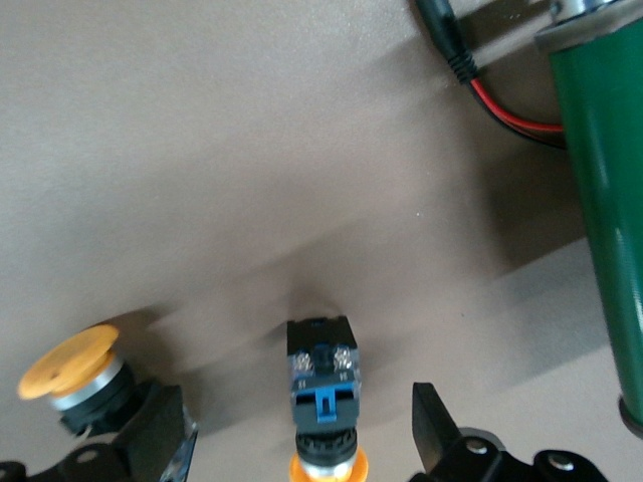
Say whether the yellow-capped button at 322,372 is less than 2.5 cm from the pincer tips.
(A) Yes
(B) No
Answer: (A)
